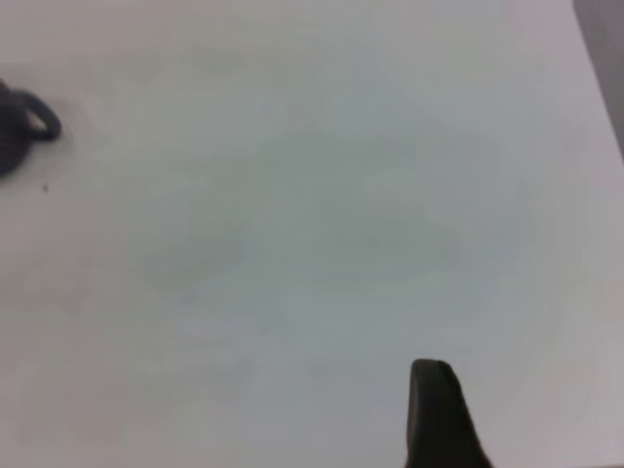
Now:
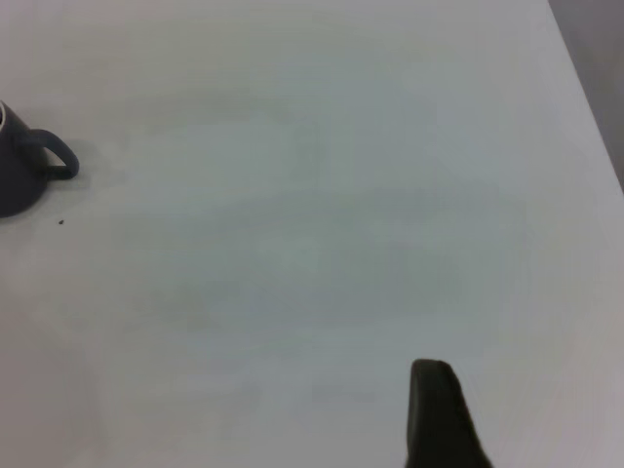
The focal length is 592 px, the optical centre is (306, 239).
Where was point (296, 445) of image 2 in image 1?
[289, 415]
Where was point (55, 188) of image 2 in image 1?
[38, 152]
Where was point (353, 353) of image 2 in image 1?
[346, 323]
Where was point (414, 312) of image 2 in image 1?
[409, 282]
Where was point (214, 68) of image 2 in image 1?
[202, 23]
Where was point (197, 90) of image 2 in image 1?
[184, 46]
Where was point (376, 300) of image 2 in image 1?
[370, 270]
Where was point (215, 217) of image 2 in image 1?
[205, 183]
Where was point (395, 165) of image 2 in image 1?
[391, 129]
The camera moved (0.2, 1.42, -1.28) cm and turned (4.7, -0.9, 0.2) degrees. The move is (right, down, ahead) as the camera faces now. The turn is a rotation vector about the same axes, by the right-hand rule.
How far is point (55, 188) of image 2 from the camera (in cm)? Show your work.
Same point in image 1: (38, 152)
Lens distortion: small
Without the rotation = (38, 152) rotated by (-4.7, 0.9, -0.2) degrees = (51, 202)
Parallax in y = 202 − 188 = 14 px
Pixels from centre = 202 − 239 = -37 px
Depth = (focal length × move down − pixels from centre × move ahead) ÷ parallax = (592 × 1.42 − (-37) × (-1.28)) ÷ 14 = (840.64 − 47.36) ÷ 14 = 793.28 ÷ 14 = 56.7 cm
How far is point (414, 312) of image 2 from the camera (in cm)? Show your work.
Same point in image 1: (409, 282)
Lens distortion: small
Without the rotation = (409, 282) rotated by (-4.7, 0.9, -0.2) degrees = (420, 331)
Parallax in y = 331 − 312 = 19 px
Pixels from centre = 331 − 239 = 92 px
Depth = (focal length × move down − pixels from centre × move ahead) ÷ parallax = (592 × 1.42 − 92 × (-1.28)) ÷ 19 = (840.64 − (-117.76)) ÷ 19 = 958.4 ÷ 19 = 50.4 cm
